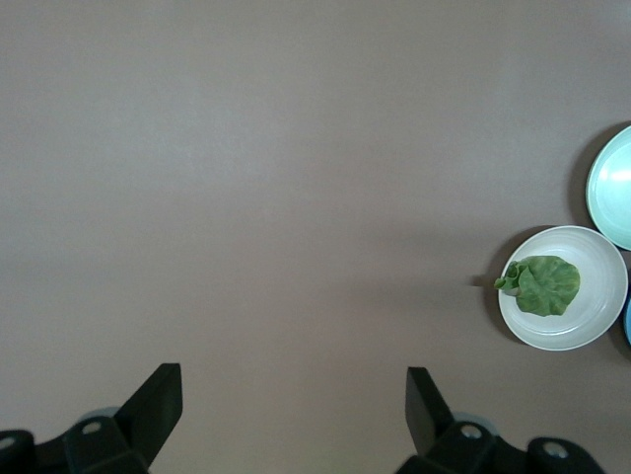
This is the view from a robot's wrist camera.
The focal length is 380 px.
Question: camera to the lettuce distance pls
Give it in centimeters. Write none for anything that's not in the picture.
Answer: 58.6 centimeters

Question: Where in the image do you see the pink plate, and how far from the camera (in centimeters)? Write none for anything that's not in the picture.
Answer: none

